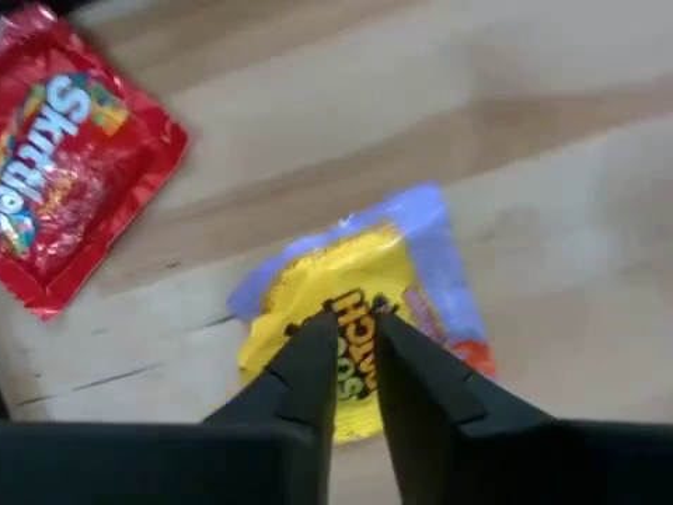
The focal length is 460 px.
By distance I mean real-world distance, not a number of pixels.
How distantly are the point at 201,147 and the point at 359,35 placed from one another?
0.063m

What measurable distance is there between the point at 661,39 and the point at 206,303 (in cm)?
16.8

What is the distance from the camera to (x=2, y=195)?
14.3cm

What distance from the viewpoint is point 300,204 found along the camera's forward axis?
151 mm

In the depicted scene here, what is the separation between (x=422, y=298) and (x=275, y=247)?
51 mm

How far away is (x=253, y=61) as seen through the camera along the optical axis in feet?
0.483

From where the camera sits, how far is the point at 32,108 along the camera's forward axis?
0.462ft

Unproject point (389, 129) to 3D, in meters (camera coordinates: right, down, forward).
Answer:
(0.017, -0.040, 0.149)

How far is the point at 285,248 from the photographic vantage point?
153 mm

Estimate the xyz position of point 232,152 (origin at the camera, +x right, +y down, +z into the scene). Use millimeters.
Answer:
(-35, -33, 150)

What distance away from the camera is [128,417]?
0.524 ft

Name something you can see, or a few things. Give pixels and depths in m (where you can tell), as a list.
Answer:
- yellow candy packet (349,316)
- red candy packet (34,155): 0.142 m

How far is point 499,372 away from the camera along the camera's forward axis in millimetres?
155

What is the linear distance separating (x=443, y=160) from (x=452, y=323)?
5.3cm

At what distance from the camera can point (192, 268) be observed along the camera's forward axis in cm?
15.4
